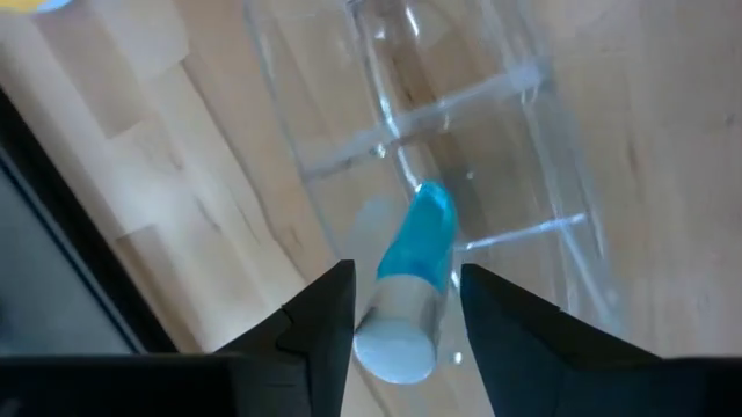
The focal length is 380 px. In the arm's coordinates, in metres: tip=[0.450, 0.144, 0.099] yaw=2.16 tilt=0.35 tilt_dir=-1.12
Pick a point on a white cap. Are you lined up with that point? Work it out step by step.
White cap: at (398, 350)
Spot straight below the gripper: (408, 277)
Offset right in the picture: about 0.006 m, ignoring height (the point only appears left of the landing spot because of the viewpoint)
Offset up in the picture: about -0.004 m
Picture right, in the arm's axes = (cos(yaw), sin(yaw)) = (cos(2.16), sin(2.16)) = (-0.556, 0.831)
Picture up, in the arm's axes = (-sin(yaw), cos(yaw)) = (-0.831, -0.556)
Move = offset right * picture right + offset up * picture up = 0.006 * (-0.556, 0.831) + (-0.004) * (-0.831, -0.556) = (0.000, 0.007) m
Goal = tip + move = (0.450, 0.144) + (0.000, 0.007) = (0.450, 0.151) m
Length of the move = sqrt(0.000^2 + 0.007^2) = 0.007 m
Lined up (within 0.02 m)? 0.007 < 0.02, so yes
